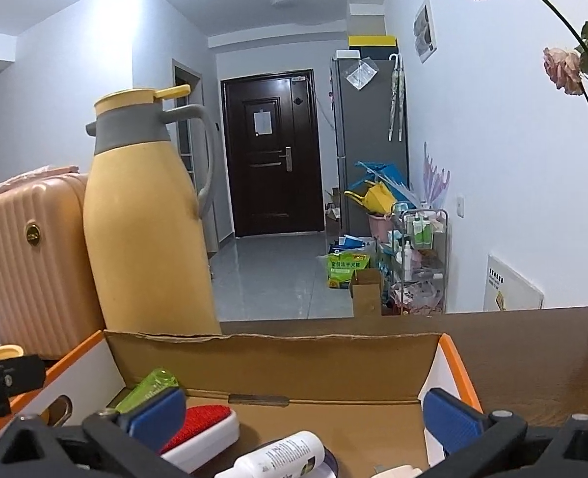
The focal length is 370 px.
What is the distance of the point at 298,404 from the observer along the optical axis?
29.8cm

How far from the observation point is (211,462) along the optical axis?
0.766 ft

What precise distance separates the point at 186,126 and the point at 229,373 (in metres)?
3.749

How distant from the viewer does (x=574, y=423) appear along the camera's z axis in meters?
0.063

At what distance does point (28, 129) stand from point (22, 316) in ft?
10.065

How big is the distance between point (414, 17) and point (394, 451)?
2.517m

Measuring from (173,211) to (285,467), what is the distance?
0.887 feet

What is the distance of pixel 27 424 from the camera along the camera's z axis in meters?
0.063

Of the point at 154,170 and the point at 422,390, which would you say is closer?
the point at 422,390

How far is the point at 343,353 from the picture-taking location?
0.935 ft

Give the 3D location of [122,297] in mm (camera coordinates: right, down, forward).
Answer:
(-183, 56, 356)

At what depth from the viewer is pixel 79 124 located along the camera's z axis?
7.957 ft

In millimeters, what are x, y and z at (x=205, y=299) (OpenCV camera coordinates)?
(-101, 67, 406)

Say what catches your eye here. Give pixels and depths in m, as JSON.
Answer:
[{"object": "desk", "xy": [550, 367], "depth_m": 0.303}, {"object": "cardboard box", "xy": [275, 367], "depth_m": 0.299}, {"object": "white bottle", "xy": [278, 461], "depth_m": 0.187}]

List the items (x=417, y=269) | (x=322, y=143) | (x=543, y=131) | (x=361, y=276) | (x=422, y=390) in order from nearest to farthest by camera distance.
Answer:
(x=422, y=390)
(x=543, y=131)
(x=417, y=269)
(x=361, y=276)
(x=322, y=143)

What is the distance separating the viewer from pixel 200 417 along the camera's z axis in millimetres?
234

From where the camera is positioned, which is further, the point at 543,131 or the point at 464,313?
the point at 543,131

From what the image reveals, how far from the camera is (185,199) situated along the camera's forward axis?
375 mm
